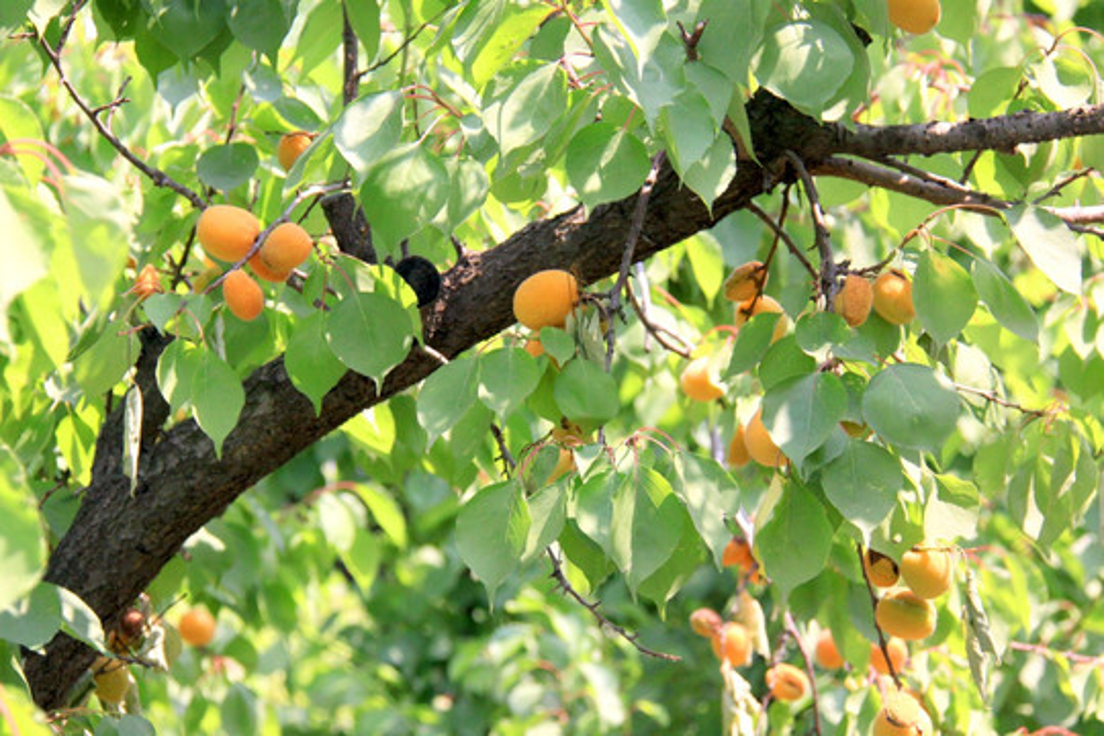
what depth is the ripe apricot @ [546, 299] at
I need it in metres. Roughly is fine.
1.3
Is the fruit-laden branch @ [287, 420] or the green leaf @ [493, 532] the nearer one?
green leaf
